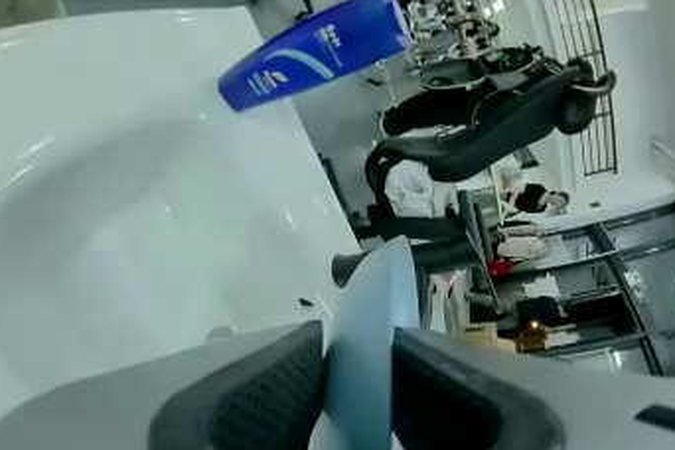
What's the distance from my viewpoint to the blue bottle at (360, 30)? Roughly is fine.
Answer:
20 cm
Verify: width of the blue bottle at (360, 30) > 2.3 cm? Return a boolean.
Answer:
true
